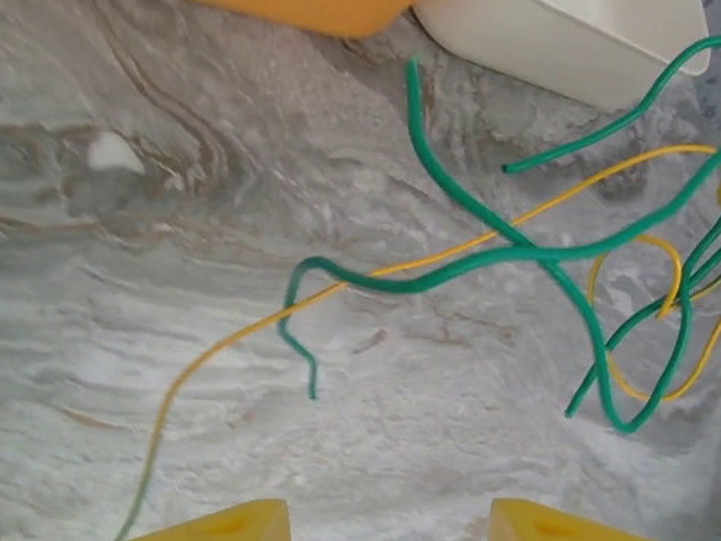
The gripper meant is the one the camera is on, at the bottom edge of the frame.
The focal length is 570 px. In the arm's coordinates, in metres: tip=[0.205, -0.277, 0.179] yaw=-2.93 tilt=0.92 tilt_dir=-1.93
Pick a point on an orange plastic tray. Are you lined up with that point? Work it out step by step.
Orange plastic tray: at (342, 2)
Where the gripper would land if it went straight down: (145, 503)
Offset right in the image ~ 0.052 m
Offset up in the image ~ 0.230 m
Image right, in the arm's axes = (cos(yaw), sin(yaw)) = (cos(-2.93), sin(-2.93)) = (-0.978, -0.210)
Image up, in the arm's axes = (-sin(yaw), cos(yaw)) = (0.210, -0.978)
Move = offset right * image right + offset up * image up = 0.052 * (-0.978, -0.210) + 0.230 * (0.210, -0.978) = (-0.003, -0.236) m
Target = tip + move = (0.205, -0.277) + (-0.003, -0.236) = (0.202, -0.513) m
Length of the move = sqrt((-0.003)**2 + (-0.236)**2) = 0.236 m
Lined up (within 0.02 m)? 0.236 >= 0.02, so no
